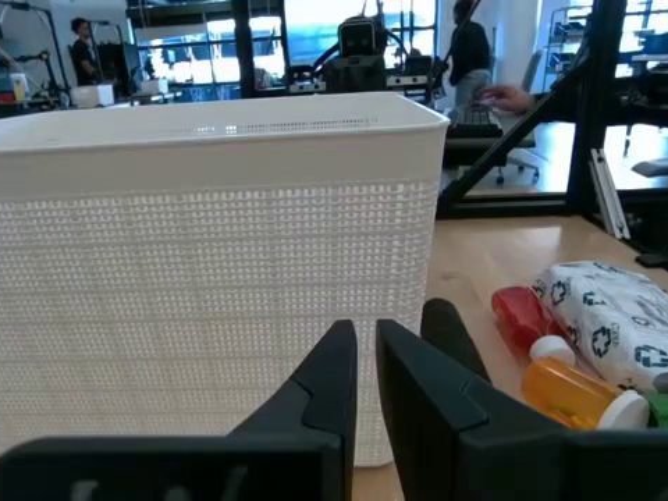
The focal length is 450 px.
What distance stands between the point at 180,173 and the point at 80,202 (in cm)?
5.2

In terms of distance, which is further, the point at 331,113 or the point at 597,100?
the point at 597,100

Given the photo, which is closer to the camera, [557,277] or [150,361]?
[150,361]

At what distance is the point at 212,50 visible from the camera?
437.1 cm

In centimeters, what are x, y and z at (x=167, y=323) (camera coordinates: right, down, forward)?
(-9.0, 4.0, 23.9)

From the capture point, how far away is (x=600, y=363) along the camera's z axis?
0.352 m

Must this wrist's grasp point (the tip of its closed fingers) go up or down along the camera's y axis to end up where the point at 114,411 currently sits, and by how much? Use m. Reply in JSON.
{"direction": "down", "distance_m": 0.078}

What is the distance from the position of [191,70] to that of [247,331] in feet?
15.556

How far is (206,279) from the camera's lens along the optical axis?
22.8cm

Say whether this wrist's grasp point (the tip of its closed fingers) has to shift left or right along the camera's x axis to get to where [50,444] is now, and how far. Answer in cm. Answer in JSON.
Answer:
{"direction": "left", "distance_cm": 2.9}

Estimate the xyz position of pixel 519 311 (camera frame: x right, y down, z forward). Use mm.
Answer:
(174, 57, 428)

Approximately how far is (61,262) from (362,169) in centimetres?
15.7

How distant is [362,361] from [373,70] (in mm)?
389

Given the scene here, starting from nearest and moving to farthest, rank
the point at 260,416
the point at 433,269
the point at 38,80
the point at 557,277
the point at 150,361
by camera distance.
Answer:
the point at 260,416 → the point at 150,361 → the point at 557,277 → the point at 433,269 → the point at 38,80

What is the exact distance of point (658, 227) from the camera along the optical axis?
0.729 metres

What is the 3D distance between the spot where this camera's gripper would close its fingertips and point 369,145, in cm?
11.3

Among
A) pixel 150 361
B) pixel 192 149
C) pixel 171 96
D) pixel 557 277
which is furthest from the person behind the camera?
pixel 171 96

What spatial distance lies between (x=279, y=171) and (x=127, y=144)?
0.225 feet

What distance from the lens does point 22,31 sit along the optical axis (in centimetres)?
348.2

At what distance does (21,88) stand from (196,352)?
152.59 inches

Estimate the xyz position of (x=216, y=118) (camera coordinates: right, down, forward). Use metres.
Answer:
(-0.122, -0.135, 0.461)

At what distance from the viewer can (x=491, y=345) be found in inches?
16.40

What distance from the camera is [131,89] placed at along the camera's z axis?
4.168 meters

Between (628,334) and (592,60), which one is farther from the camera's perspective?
(592,60)

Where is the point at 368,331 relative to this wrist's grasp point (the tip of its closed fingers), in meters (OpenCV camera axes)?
(0.012, 0.024, 0.135)

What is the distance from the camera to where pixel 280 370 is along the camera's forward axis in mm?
256

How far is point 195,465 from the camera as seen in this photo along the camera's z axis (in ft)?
0.115
